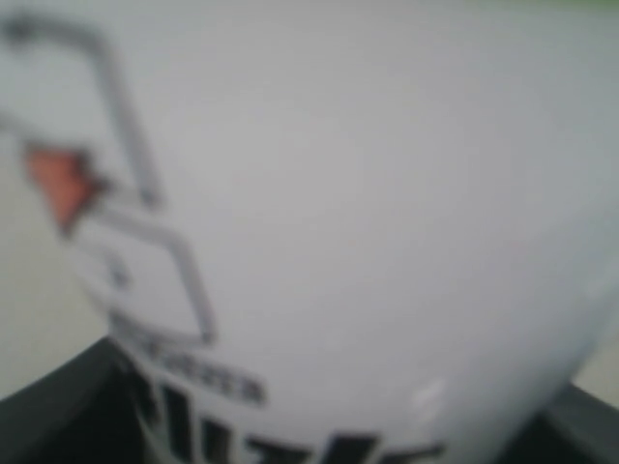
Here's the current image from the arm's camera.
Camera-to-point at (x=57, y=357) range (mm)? About 175 millimetres
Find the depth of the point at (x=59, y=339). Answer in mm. About 181 millimetres
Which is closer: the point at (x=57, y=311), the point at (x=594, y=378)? The point at (x=594, y=378)
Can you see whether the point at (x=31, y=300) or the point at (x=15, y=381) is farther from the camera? The point at (x=31, y=300)
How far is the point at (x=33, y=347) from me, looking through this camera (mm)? About 180 millimetres
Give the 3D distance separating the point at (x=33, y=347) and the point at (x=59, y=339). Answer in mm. About 9 millimetres
